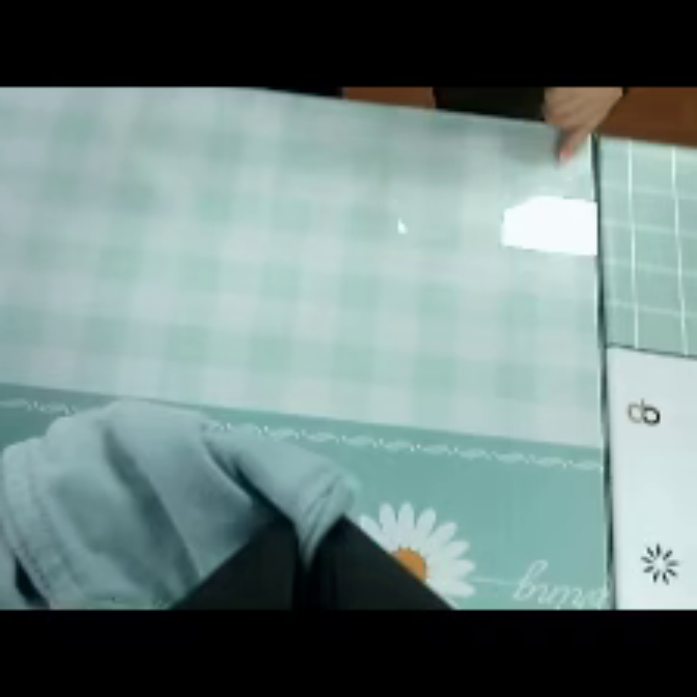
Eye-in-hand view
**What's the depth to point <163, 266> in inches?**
27.9

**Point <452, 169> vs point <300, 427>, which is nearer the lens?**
point <300, 427>

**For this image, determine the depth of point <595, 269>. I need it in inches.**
29.0

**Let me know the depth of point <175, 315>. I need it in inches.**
27.2

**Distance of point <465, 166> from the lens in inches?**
30.4

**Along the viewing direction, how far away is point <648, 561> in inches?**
24.9

